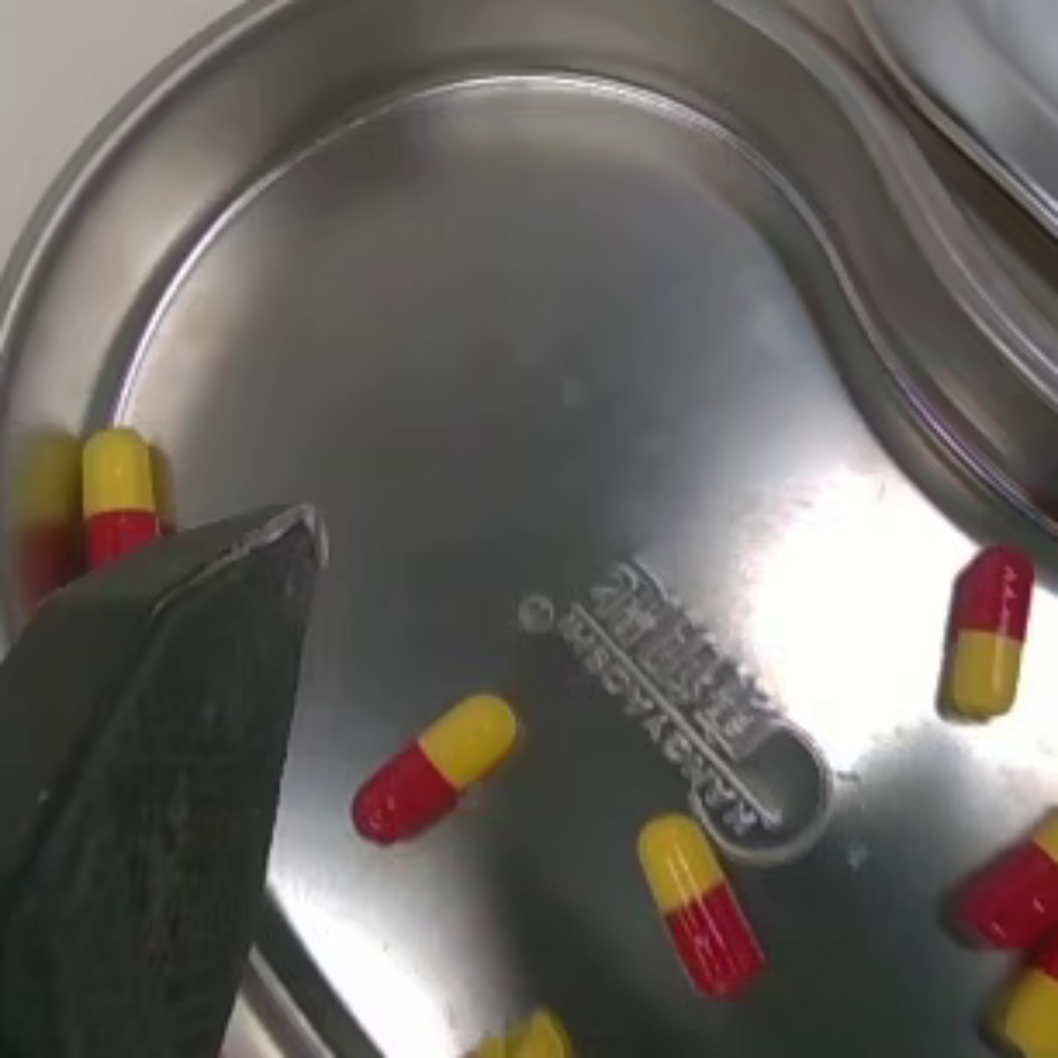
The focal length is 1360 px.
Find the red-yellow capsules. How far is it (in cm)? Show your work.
Position in the image: (700, 907)
Opposite edges: (655, 817), (737, 989)
Size in the image = √((737 - 655)² + (989 - 817)²) = 191 px
Real size ≈ 2.0 cm
Distance = focal length · real size / size in the image = 1360 · 2.0 / 191 = 14.2 cm
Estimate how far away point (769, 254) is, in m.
0.17
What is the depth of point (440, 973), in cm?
14.6
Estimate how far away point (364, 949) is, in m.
0.15
